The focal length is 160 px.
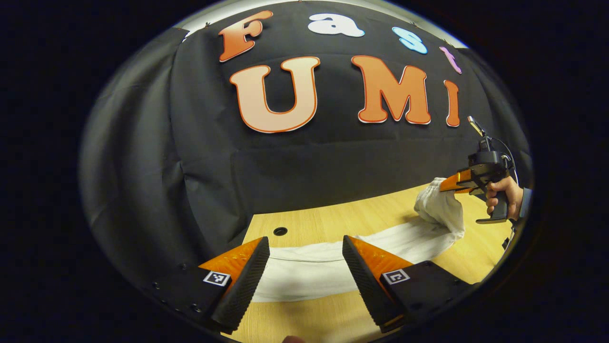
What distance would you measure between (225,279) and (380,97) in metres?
0.623

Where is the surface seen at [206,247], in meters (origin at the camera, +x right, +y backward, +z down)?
(-0.427, -0.497, 0.366)

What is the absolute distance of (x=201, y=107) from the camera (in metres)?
0.474

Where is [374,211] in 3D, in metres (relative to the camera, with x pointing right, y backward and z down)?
(0.306, -0.591, 0.184)

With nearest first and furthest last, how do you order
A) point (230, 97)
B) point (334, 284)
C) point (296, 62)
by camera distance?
point (334, 284), point (296, 62), point (230, 97)

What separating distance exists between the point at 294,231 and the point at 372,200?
410mm

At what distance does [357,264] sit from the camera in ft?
0.311

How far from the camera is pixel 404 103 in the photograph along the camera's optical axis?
0.429 meters

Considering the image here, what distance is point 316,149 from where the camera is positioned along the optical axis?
562 millimetres

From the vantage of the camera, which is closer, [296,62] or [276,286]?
[276,286]

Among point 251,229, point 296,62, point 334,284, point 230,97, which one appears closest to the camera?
point 334,284

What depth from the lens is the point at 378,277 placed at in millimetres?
66

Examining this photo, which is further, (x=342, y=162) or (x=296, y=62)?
(x=342, y=162)

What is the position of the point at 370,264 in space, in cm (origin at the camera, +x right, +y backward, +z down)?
(4.9, -8.5, 7.5)

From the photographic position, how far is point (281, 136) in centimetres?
54.3

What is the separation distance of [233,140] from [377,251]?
62.7cm

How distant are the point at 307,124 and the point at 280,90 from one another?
176 mm

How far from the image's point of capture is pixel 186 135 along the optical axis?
0.462 meters

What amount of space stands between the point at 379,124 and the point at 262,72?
19.36 inches

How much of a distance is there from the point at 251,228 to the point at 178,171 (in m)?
0.418

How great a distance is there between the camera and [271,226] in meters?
0.613

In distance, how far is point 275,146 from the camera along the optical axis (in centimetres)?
56.1
